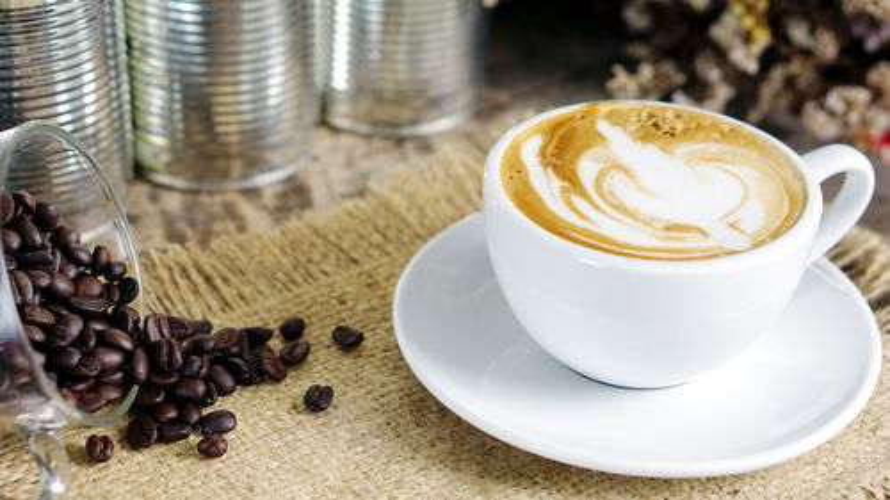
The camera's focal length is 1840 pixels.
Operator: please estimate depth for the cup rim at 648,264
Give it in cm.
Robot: The depth is 51.5 centimetres.
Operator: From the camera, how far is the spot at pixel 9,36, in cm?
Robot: Around 59.9 centimetres.
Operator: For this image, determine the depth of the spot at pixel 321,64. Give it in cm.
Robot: The camera is 75.5 centimetres from the spot at pixel 321,64.
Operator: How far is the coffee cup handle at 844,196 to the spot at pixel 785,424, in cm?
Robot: I get 8.7 centimetres.
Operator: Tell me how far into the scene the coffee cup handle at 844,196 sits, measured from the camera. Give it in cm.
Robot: I'd say 58.6 centimetres.
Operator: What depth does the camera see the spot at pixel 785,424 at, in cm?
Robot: About 54.0 centimetres.
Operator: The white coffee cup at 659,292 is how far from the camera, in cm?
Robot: 51.7 centimetres or so.
